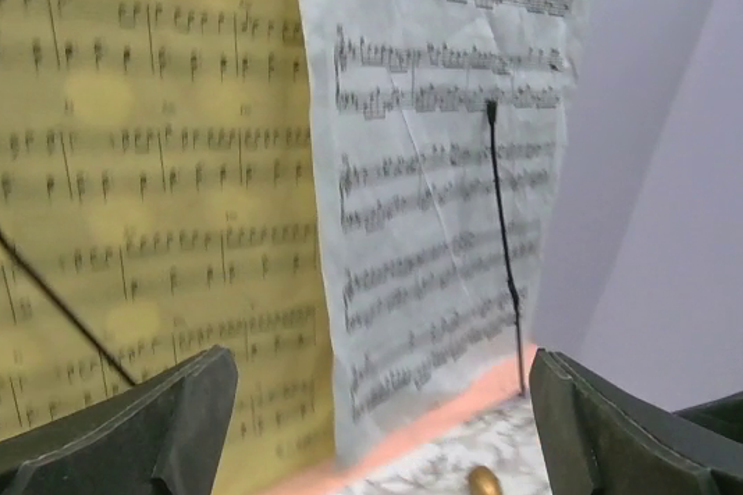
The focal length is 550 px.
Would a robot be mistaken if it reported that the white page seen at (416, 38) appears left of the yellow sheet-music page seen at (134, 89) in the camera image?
Yes
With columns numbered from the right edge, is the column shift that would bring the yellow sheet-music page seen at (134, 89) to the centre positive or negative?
Negative
